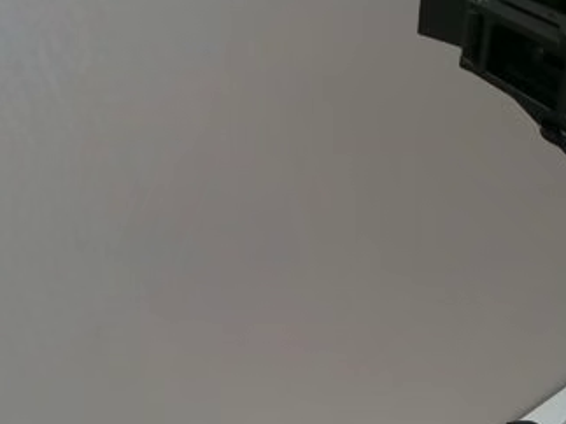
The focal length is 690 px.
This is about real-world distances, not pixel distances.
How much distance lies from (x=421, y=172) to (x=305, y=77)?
8.7cm

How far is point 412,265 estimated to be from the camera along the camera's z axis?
38.4cm

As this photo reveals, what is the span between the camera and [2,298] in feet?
0.965

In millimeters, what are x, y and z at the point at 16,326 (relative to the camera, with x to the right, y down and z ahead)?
(-111, 48, 297)

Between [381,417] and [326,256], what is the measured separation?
102mm

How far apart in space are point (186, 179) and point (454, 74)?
0.540 ft

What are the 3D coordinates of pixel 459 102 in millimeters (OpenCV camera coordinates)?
(100, -62, 386)

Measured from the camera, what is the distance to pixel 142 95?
12.22 inches

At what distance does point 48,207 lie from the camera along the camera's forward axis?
0.978 ft

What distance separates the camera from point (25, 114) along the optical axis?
291mm

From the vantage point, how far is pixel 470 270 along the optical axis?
1.321 ft

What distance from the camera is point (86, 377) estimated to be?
1.024 ft

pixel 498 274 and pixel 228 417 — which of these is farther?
pixel 498 274

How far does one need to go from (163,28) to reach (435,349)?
0.758ft

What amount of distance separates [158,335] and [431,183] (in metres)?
0.170

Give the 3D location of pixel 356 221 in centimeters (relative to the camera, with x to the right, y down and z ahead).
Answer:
(3.9, 0.5, 36.5)

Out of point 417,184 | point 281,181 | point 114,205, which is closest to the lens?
point 114,205

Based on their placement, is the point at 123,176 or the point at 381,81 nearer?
the point at 123,176

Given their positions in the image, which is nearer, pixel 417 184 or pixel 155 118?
pixel 155 118

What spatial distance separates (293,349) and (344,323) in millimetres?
32

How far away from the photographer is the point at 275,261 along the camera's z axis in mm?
347

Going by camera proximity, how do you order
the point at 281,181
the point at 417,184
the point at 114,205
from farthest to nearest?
the point at 417,184 → the point at 281,181 → the point at 114,205

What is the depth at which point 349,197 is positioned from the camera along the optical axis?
0.361 m
